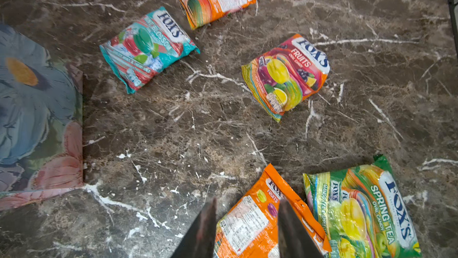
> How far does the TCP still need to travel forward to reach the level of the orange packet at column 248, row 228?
8.7 cm
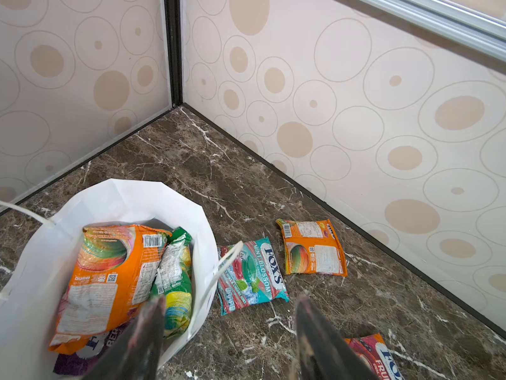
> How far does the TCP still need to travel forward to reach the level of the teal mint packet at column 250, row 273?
26.3 cm
